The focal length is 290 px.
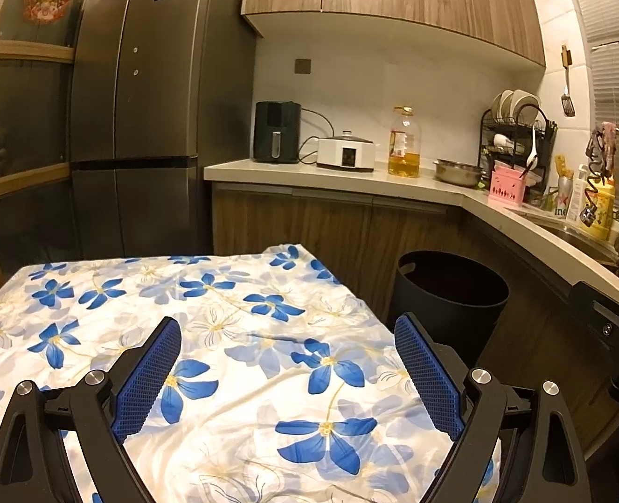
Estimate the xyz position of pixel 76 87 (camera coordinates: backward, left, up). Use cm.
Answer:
(-78.1, 103.0, 73.3)

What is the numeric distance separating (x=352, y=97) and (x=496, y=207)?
97.2 cm

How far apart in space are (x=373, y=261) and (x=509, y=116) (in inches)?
38.22

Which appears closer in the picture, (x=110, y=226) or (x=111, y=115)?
(x=111, y=115)

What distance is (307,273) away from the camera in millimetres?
604

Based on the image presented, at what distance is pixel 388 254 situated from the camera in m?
1.047

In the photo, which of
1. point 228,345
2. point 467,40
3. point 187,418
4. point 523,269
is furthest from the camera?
point 467,40

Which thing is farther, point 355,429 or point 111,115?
point 111,115

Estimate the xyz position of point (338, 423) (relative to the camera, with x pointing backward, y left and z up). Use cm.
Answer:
(-26.4, -3.4, -18.5)

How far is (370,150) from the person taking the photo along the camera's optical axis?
3.895 ft

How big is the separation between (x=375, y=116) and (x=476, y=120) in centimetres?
61.3

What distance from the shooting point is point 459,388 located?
0.069m

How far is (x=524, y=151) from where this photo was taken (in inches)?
38.13

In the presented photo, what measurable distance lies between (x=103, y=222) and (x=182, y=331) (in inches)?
38.96

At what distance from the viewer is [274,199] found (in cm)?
102.4

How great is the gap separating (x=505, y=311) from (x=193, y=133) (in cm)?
110.7

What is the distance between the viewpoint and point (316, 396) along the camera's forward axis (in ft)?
0.972

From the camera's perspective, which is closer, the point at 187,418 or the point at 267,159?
the point at 187,418

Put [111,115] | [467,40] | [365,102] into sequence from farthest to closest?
[365,102] > [467,40] > [111,115]

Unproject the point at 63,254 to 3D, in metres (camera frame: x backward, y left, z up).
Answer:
(-1.040, 1.238, -0.025)

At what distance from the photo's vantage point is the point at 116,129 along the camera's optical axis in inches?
33.14

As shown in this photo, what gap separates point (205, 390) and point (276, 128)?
117.8 centimetres

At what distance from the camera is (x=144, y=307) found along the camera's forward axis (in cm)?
39.4
